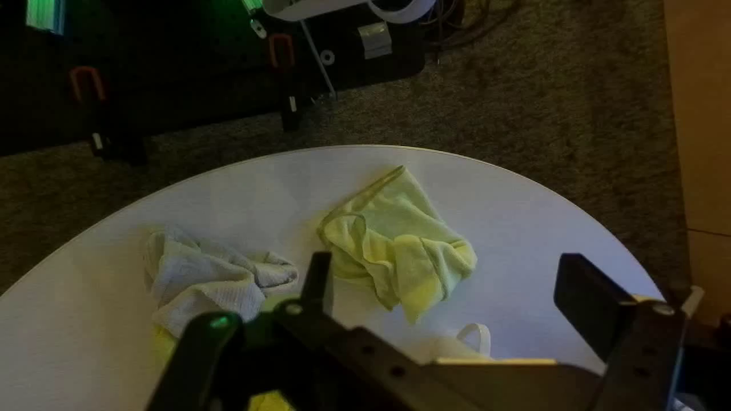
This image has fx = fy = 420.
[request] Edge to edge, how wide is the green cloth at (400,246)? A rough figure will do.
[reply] Around 19cm, I'd say.
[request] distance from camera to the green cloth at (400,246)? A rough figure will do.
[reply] Looks like 58cm.
